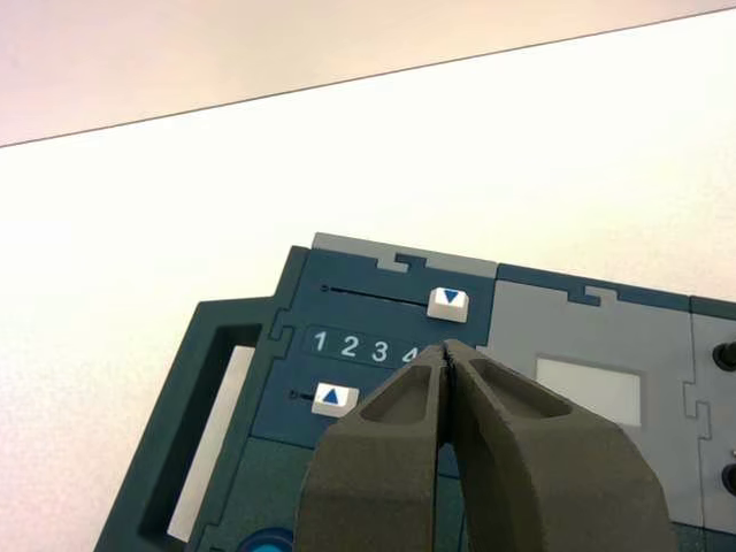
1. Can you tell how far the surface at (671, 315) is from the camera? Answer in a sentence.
In camera coordinates, the surface at (671, 315) has a depth of 236mm.
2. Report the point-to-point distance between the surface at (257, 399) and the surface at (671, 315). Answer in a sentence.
The real-world distance between the surface at (257, 399) and the surface at (671, 315) is approximately 205mm.
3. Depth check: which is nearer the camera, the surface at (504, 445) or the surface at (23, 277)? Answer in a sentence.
Depth-wise, of the surface at (504, 445) and the surface at (23, 277), the nearer is the surface at (504, 445).
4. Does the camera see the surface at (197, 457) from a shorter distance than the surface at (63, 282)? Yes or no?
yes
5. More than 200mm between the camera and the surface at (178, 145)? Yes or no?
yes
